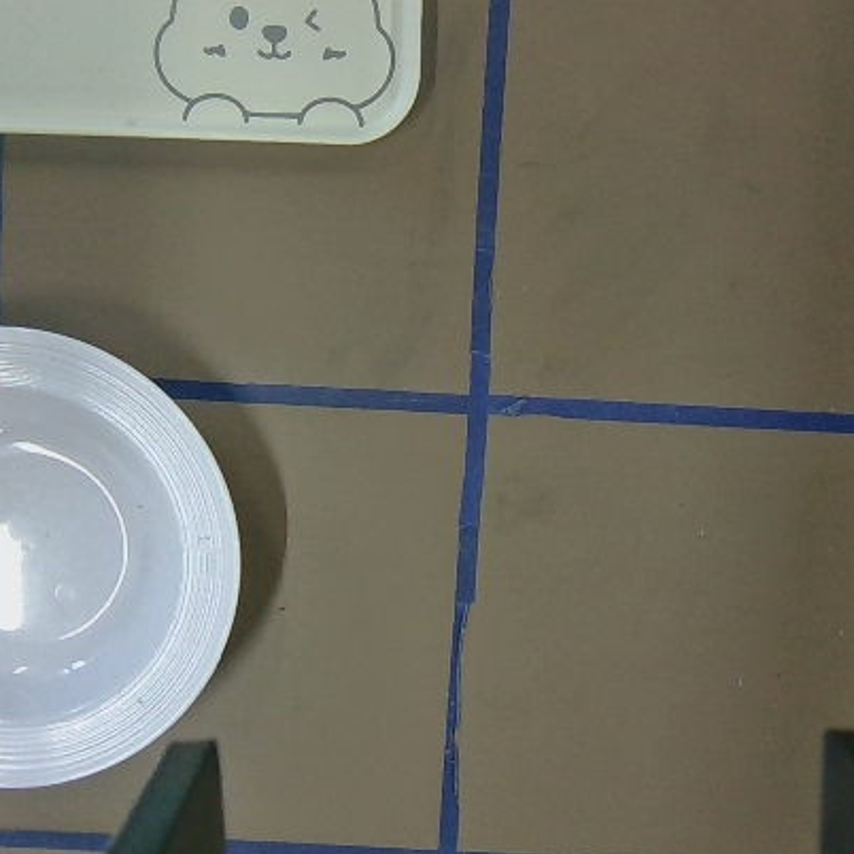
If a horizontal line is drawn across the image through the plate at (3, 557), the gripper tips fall below it.
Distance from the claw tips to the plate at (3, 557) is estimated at 16 inches.
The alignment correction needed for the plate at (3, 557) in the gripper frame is 9 inches to the left and 2 inches down.
